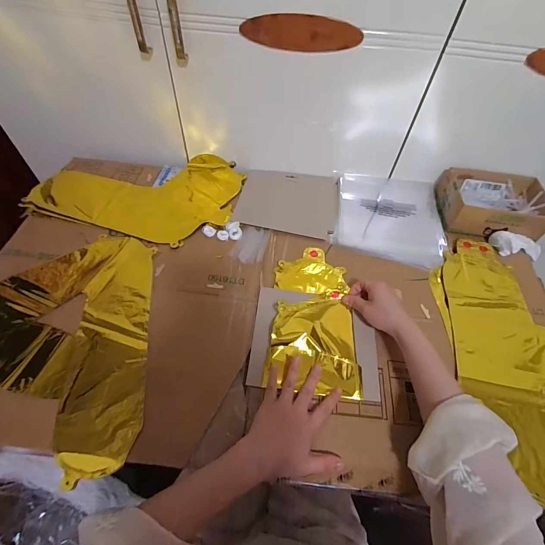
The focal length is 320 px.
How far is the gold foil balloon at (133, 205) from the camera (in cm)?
66.8
